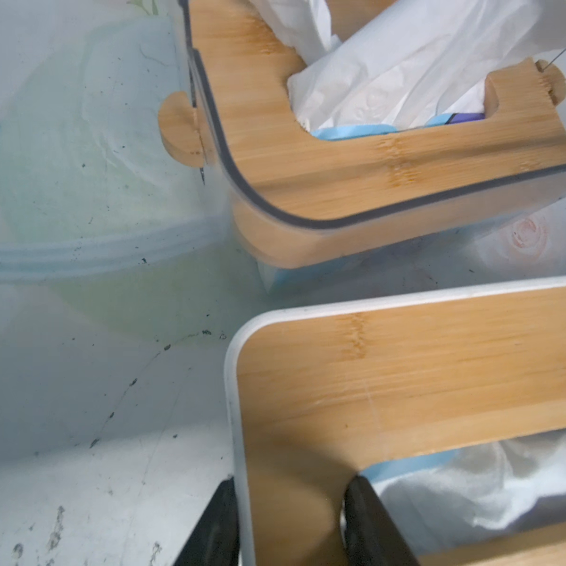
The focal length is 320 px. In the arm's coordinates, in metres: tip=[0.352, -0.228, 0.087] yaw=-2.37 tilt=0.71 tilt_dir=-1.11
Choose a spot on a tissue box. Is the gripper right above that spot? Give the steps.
Tissue box: at (324, 201)
Where the gripper would land: (294, 483)
Gap right in the image ≈ 0.012 m
Gap up in the image ≈ 0.086 m
Image right, in the arm's axes = (cos(yaw), sin(yaw)) = (cos(-2.37), sin(-2.37)) = (-0.717, -0.697)
Image up, in the arm's axes = (-sin(yaw), cos(yaw)) = (0.697, -0.717)
Move = gap right × image right + gap up × image up = 0.012 × (-0.717, -0.697) + 0.086 × (0.697, -0.717) = (0.051, -0.070) m
Target = tip + move = (0.352, -0.228) + (0.051, -0.070) = (0.403, -0.298) m
Length of the move = √(0.051² + (-0.070)²) = 0.087 m
Lined up (within 0.02 m)? 0.087 ≥ 0.02, so no
